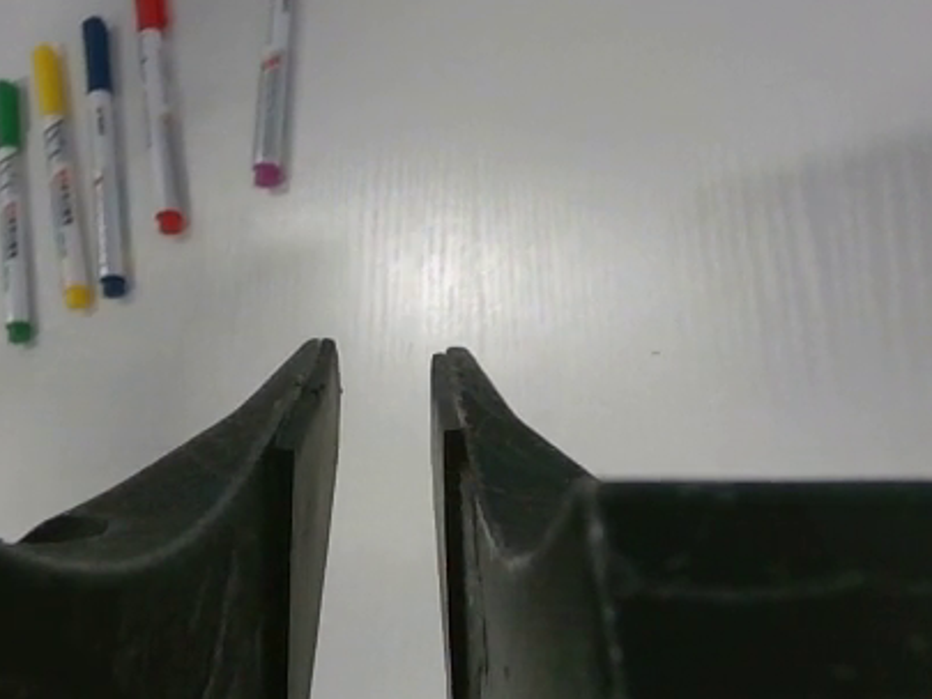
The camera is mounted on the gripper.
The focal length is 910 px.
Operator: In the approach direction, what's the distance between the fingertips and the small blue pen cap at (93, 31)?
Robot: 269 mm
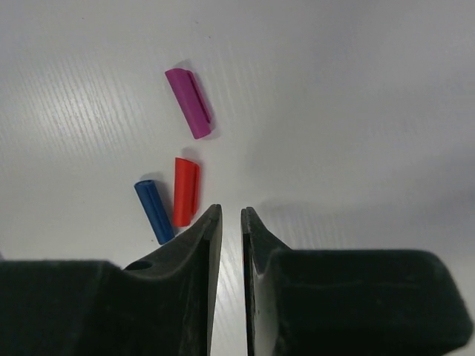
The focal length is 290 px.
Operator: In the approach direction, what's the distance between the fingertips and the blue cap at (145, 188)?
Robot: 24 mm
